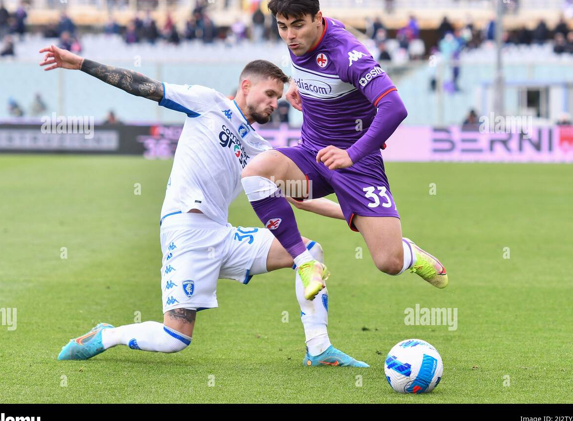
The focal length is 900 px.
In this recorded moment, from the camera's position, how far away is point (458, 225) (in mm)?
13791

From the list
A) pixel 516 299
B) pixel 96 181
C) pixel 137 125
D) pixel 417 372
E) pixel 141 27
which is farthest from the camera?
pixel 141 27

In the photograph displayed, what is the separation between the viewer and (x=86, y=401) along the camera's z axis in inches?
195

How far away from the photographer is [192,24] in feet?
116

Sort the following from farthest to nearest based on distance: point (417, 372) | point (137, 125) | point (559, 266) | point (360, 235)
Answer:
point (137, 125)
point (360, 235)
point (559, 266)
point (417, 372)

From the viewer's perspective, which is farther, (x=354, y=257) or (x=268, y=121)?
(x=354, y=257)

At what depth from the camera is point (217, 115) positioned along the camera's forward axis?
6.11 meters

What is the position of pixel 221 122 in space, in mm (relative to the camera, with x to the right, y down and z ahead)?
(-440, -594, 6110)

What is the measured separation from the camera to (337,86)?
5811 millimetres

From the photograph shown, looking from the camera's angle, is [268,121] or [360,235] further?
[360,235]

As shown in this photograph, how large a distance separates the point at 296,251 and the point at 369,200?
623 millimetres

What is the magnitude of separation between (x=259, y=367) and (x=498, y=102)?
2381 centimetres

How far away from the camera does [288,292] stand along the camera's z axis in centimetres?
889

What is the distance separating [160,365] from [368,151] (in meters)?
1.98

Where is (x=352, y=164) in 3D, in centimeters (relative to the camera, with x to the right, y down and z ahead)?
(39, -27, 533)

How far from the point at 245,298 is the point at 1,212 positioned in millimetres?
7576

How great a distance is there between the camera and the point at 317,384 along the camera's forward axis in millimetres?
5408

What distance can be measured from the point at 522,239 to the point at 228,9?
90.2 ft

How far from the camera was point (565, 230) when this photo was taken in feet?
43.6

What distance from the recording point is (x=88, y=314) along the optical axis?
299 inches

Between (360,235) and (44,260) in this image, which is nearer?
(44,260)

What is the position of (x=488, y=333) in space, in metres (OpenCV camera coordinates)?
(1.56, 0.95, 6.98)

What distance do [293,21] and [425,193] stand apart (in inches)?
505
